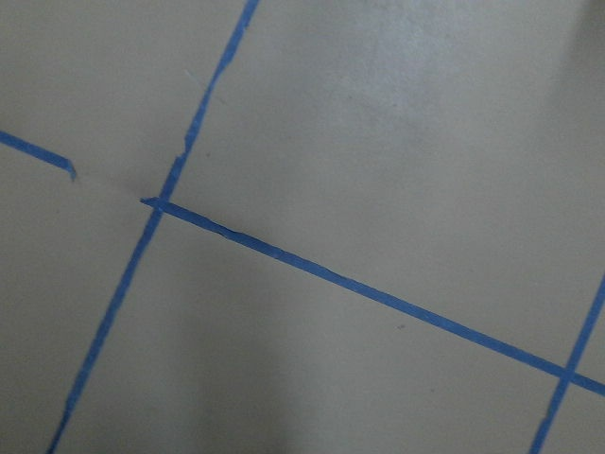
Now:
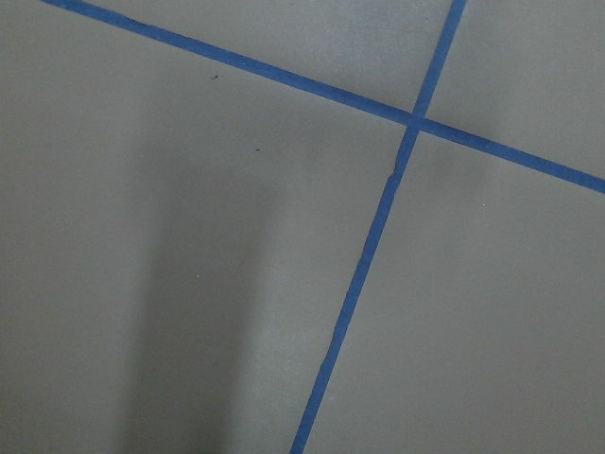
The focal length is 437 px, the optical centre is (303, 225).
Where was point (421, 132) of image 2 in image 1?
[571, 384]
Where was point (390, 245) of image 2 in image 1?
out of view
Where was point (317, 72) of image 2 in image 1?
[488, 328]
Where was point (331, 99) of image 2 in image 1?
[498, 352]
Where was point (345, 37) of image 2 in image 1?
[513, 301]
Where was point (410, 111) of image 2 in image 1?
[563, 366]
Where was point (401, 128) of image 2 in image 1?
[555, 379]
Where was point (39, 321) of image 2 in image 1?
out of view
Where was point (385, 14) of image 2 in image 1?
[546, 285]
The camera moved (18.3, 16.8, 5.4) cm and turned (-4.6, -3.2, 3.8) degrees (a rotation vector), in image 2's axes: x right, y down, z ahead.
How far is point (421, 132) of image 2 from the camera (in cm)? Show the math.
Same point in image 1: (571, 384)
Lens distortion: small
With the camera's turn undone = (571, 384) rotated by (4.6, 3.2, -3.8) degrees = (608, 331)
Shift in y = 331 - 132 = 199 px
Pixels from centre = 331 - 225 = 106 px
Depth = (focal length · move down - pixels from centre · move ahead) / shift = (437 · 16.8 - 106 · 5.4) / 199 = (7341.6 - 572.4) / 199 = 6769.2 / 199 = 34.0 cm
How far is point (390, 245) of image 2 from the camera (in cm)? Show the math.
Same point in image 1: out of view, so can't triangulate
Estimated depth ≈ 34.5 cm
